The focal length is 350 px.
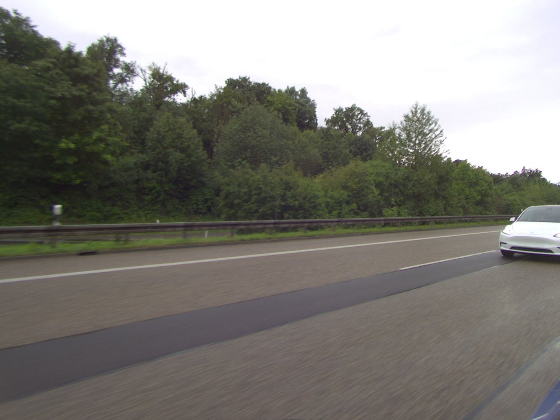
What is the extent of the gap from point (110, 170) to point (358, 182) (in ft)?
66.8

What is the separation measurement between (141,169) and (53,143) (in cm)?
987

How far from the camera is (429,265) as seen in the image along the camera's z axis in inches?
345

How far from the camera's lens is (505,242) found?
10.5 meters

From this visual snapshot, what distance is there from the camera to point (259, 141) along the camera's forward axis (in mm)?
35258

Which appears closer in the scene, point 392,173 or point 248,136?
point 392,173

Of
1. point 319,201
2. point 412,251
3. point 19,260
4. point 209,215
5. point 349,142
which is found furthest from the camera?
point 349,142

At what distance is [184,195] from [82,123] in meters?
11.2

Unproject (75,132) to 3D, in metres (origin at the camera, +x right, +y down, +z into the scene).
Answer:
(-15.45, -5.62, 26.88)

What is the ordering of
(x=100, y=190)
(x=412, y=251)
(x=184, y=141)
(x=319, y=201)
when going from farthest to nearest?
(x=184, y=141)
(x=100, y=190)
(x=319, y=201)
(x=412, y=251)

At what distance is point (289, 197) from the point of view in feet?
66.9

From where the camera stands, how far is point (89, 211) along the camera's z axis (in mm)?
27303

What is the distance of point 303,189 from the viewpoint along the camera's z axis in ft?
68.9

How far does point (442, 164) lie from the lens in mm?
32942

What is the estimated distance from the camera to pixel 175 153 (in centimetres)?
3067

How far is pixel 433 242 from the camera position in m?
14.2

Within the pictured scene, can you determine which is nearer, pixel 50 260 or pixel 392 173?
pixel 50 260

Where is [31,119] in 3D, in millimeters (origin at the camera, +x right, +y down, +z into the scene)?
(-16209, -5723, 23268)

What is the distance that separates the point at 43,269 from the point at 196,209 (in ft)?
84.5

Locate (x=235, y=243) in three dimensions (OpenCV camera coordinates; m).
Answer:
(-1.69, 1.25, 13.44)

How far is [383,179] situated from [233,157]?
20.7 m

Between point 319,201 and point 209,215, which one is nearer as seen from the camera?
point 319,201

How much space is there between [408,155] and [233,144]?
1748 cm
